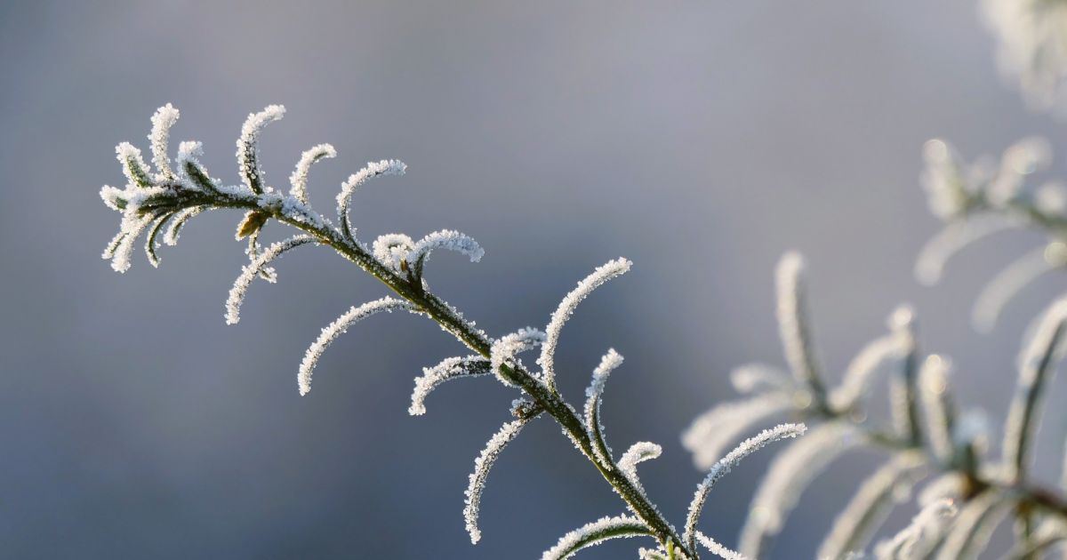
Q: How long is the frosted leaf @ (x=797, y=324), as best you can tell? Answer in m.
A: ~0.021 meters
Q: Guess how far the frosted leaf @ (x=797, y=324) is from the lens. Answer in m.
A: ~0.168 meters
